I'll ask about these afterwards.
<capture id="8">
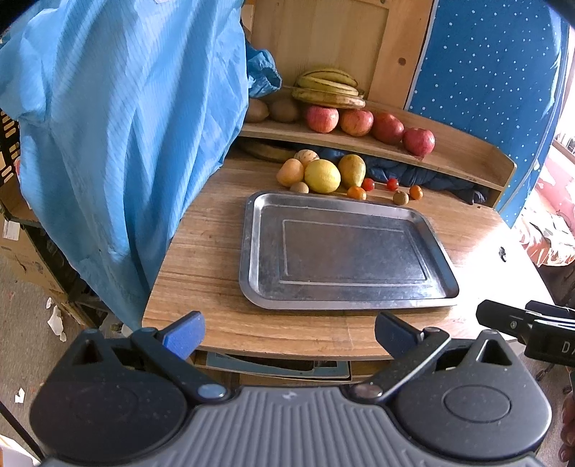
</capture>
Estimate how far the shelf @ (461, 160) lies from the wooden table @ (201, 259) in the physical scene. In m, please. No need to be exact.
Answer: Roughly 0.64 m
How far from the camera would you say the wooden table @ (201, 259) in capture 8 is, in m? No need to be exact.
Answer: Roughly 0.32 m
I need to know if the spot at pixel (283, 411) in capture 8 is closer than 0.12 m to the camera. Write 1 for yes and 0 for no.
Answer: 1
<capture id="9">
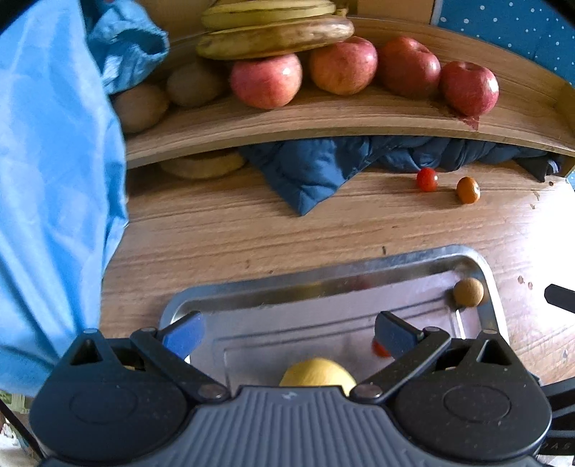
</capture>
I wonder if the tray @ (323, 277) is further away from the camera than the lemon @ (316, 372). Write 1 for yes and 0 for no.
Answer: 1
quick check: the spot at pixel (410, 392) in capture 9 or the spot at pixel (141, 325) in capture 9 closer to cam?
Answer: The spot at pixel (410, 392) in capture 9
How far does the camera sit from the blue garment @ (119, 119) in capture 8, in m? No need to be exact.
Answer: Roughly 0.22 m
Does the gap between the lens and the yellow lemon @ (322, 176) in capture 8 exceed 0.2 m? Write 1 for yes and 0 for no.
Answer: 1
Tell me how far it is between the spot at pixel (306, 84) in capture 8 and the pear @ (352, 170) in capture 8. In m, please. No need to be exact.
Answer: Roughly 0.20 m
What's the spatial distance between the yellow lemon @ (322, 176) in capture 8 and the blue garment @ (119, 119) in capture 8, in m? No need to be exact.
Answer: Roughly 0.31 m
